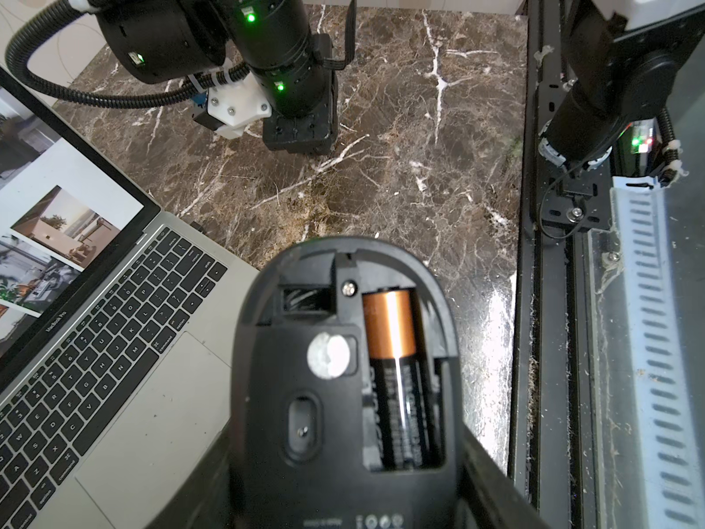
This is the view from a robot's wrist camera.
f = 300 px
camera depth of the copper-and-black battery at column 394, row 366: 7.4 centimeters
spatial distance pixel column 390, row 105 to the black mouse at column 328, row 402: 41.0 centimeters
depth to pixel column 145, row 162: 39.6 centimeters
